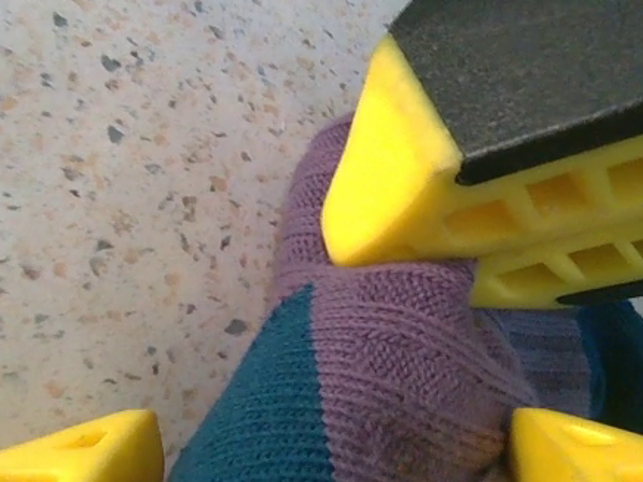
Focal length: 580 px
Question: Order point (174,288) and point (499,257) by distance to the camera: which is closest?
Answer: point (499,257)

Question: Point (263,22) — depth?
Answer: 153 mm

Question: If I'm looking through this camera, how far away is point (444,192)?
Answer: 80 mm

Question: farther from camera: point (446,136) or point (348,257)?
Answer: point (348,257)

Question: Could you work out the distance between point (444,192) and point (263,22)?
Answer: 96 mm

